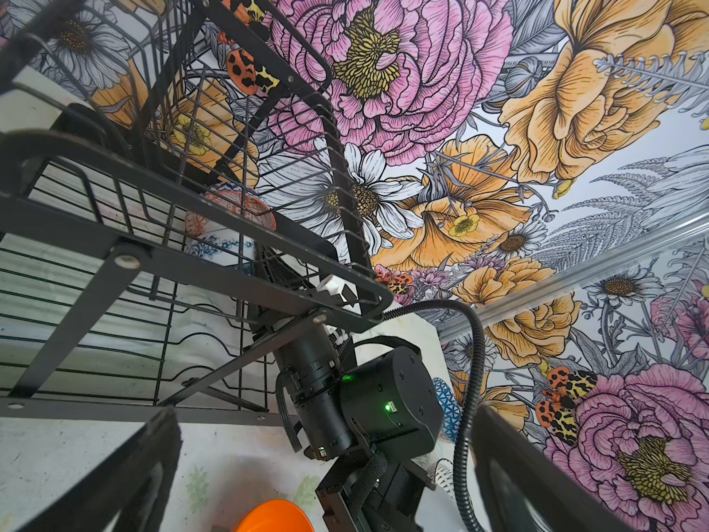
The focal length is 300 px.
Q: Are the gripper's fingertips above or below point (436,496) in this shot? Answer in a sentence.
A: In the shot, the gripper's fingertips are above point (436,496).
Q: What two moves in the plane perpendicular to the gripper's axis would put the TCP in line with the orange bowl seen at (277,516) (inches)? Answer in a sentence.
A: It's 2.0 inches to the left and 9.9 inches down in the gripper's frame.
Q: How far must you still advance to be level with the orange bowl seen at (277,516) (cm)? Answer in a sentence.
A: The fingertips would come level with the orange bowl seen at (277,516) after a forward move of 9.0 centimetres.
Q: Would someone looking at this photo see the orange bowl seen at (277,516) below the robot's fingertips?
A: Yes.
